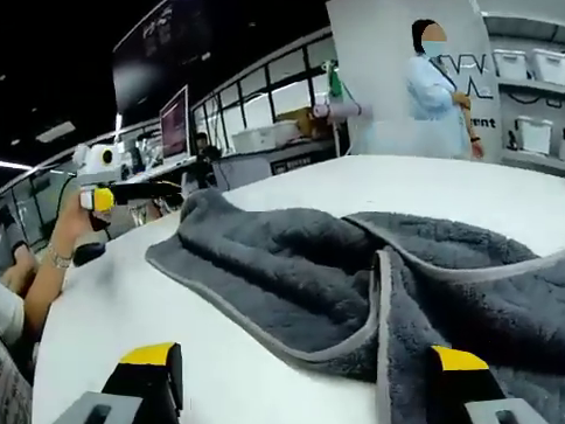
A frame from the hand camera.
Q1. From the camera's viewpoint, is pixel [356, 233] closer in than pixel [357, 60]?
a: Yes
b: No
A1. a

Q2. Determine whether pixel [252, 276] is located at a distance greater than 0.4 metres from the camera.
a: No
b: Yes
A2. a

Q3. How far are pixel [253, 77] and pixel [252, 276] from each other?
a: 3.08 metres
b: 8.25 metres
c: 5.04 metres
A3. c

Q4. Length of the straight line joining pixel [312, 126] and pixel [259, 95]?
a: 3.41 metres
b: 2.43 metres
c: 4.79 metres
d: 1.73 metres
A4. b

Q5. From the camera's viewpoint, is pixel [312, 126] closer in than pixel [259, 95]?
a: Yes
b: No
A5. a

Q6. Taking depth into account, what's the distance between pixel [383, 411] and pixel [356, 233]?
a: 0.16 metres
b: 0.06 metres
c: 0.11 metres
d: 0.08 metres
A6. a

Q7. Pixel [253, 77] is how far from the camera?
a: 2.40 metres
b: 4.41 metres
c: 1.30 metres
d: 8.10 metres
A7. b

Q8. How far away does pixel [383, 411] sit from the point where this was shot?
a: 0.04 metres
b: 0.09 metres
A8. b

